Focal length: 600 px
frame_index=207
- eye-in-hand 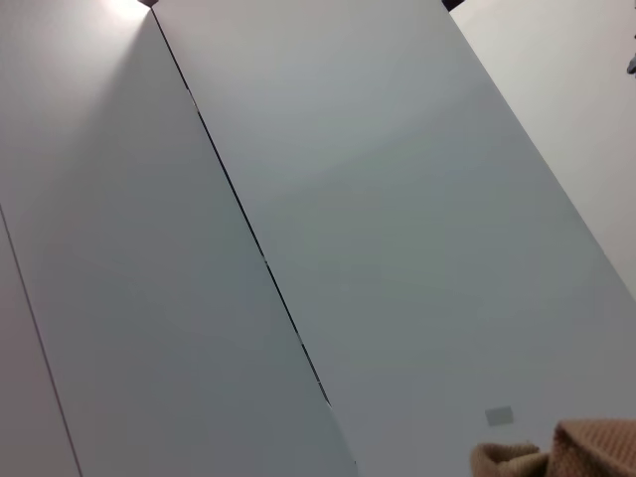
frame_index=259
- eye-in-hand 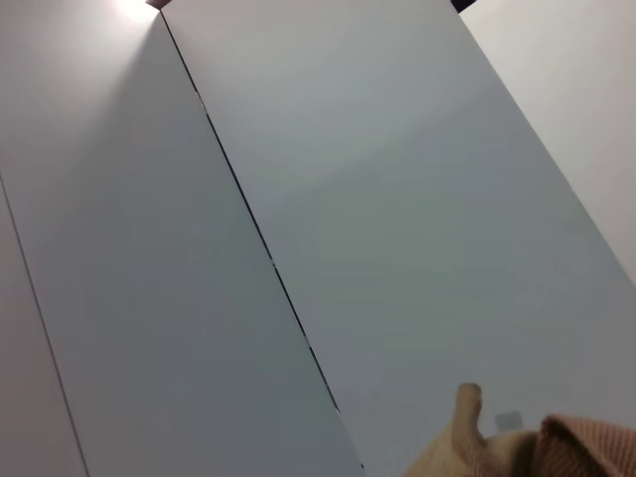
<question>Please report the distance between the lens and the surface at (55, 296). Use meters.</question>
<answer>Approximately 0.569 m.</answer>
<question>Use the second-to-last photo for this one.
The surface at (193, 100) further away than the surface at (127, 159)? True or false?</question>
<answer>True.</answer>
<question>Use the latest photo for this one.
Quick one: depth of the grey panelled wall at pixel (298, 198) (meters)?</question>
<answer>0.942 m.</answer>
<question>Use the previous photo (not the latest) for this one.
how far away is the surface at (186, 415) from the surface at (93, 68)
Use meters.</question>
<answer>0.515 m or so.</answer>
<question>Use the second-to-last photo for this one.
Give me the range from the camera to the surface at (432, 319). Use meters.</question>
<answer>Close to 0.822 m.</answer>
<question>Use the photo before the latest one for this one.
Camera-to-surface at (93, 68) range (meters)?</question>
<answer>The camera is 0.860 m from the surface at (93, 68).</answer>
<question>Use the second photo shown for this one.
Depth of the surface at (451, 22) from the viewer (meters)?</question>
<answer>I'd say 0.883 m.</answer>
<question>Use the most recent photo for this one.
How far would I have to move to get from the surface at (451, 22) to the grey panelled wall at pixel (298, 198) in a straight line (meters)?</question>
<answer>I'd say 0.340 m.</answer>
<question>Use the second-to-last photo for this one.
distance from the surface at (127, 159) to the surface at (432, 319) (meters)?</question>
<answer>Looks like 0.461 m.</answer>
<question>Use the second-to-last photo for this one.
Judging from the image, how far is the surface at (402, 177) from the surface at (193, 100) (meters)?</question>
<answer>That's roughly 0.415 m.</answer>
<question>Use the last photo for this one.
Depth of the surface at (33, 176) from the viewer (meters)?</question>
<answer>Close to 0.636 m.</answer>
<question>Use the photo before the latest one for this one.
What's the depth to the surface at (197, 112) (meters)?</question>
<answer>1.043 m, roughly.</answer>
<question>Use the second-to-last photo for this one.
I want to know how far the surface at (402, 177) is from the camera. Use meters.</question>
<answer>It's about 0.871 m away.</answer>
